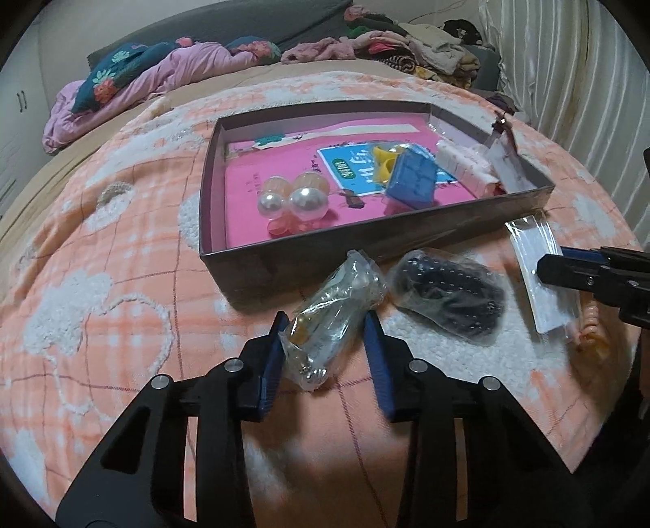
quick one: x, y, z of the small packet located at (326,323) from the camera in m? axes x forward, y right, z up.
(0.102, 0.001, -0.027)

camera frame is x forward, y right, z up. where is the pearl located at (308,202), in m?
(0.140, -0.009, 0.032)

